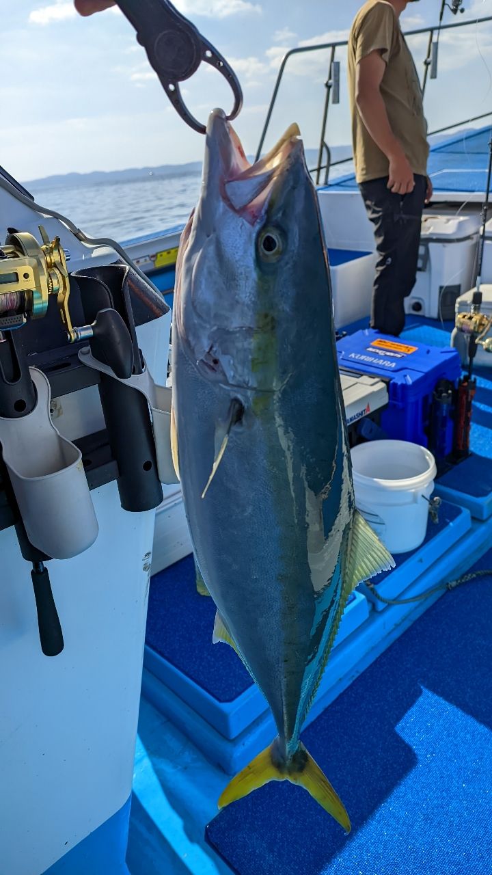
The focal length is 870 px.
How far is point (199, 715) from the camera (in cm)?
193.2
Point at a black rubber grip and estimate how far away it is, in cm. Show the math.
Position in the image: (46, 614)
Opposite edges: (39, 571), (55, 655)
Span in pixels = √((55 − 39)² + (655 − 571)²) = 86 px
Physical span ≈ 12.6 cm
Depth = focal length × physical span ÷ span in pixels = 870 × 12.6 ÷ 86 = 127.5 cm
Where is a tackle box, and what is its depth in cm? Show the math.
Position in the image: (401, 378)
Opposite edges: (358, 331), (430, 414)
Span in pixels = √((430 − 358)² + (414 − 331)²) = 110 px
Physical span ≈ 33.8 cm
Depth = focal length × physical span ÷ span in pixels = 870 × 33.8 ÷ 110 = 267.3 cm
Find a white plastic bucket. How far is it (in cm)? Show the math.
Position in the image: (394, 490)
Opposite edges: (385, 440), (406, 552)
Span in pixels = √((406 − 385)² + (552 − 440)²) = 114 px
Physical span ≈ 29.9 cm
Depth = focal length × physical span ÷ span in pixels = 870 × 29.9 ÷ 114 = 228.2 cm
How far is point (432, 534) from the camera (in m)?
2.364
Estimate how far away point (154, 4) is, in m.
1.266
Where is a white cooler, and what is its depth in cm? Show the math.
Position in the image: (444, 264)
Opposite edges: (428, 317), (458, 215)
Span in pixels = √((458 − 428)² + (317 − 215)²) = 106 px
Physical span ≈ 49.5 cm
Depth = focal length × physical span ÷ span in pixels = 870 × 49.5 ÷ 106 = 406.3 cm
